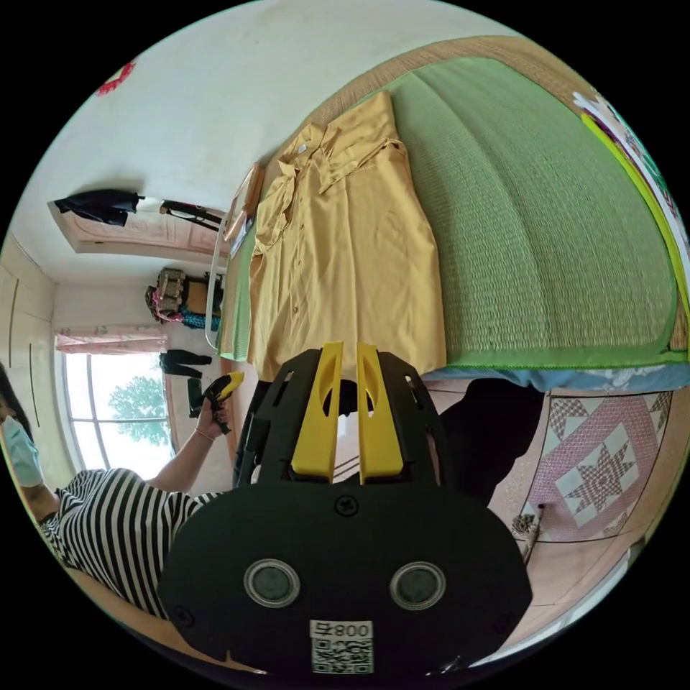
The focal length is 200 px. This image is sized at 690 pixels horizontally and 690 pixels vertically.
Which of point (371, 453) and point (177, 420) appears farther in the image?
point (177, 420)

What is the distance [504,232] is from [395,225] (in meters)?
0.197

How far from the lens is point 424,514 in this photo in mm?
43

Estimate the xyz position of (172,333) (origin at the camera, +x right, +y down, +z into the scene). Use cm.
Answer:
(-325.0, -35.1, 284.6)

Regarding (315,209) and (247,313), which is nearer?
(315,209)

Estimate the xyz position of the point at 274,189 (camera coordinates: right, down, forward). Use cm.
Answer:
(-35.7, -77.1, 73.2)

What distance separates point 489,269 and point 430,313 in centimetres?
10.6

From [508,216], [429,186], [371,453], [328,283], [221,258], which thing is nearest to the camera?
[371,453]

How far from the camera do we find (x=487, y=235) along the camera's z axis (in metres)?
0.220

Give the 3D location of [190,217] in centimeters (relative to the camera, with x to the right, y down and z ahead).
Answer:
(-144.6, -122.8, 124.4)

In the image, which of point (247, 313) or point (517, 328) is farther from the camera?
point (247, 313)

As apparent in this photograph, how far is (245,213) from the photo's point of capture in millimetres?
924

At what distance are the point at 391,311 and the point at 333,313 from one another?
5.86 inches

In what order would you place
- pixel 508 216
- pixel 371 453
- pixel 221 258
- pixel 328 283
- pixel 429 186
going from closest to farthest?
pixel 371 453 < pixel 508 216 < pixel 429 186 < pixel 328 283 < pixel 221 258

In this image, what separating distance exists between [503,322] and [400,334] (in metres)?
0.156

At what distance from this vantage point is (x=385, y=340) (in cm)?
33.6

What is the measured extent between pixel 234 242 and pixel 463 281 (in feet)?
4.868

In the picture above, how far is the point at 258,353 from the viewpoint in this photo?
2.286 ft

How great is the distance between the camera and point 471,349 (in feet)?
0.797

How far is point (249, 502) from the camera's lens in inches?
1.70

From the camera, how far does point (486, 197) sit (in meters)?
0.211

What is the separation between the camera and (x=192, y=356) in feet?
10.277

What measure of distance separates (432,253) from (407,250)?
0.055 m
